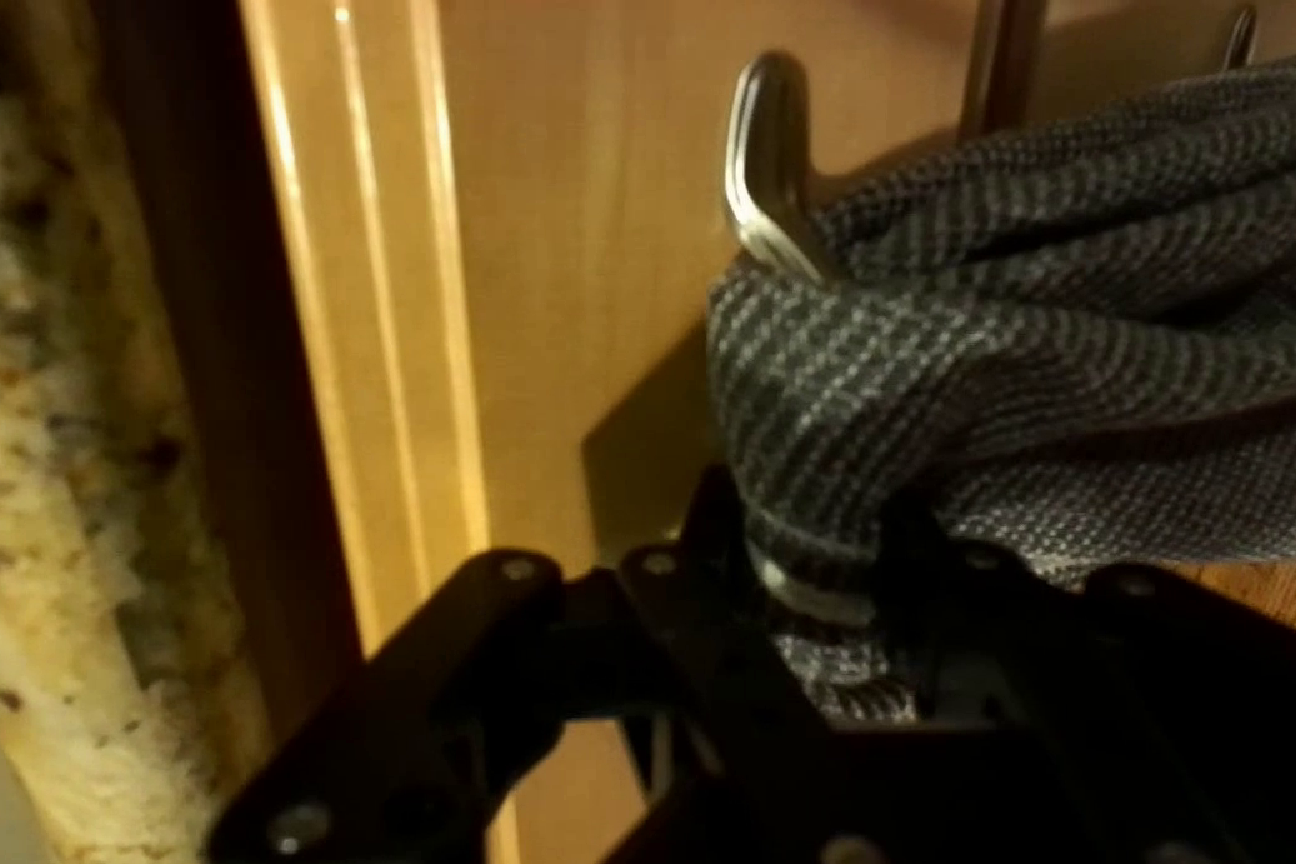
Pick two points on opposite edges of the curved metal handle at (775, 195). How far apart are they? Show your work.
Actual span: about 3.1 cm
Opposite edges: (751, 62), (790, 274)
Span in the image = sqrt((790 - 751)^2 + (274 - 62)^2) = 216 px
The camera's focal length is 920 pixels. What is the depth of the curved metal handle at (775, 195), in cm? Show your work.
Distance from the camera = focal length * actual span / span in the image = 920 * 3.1 / 216 = 13.2 cm
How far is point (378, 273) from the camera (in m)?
0.124
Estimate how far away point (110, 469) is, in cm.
11.0
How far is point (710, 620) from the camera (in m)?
0.109
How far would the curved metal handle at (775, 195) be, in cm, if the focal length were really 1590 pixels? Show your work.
Distance from the camera = focal length * actual span / span in the image = 1590 * 3.1 / 216 = 22.8 cm
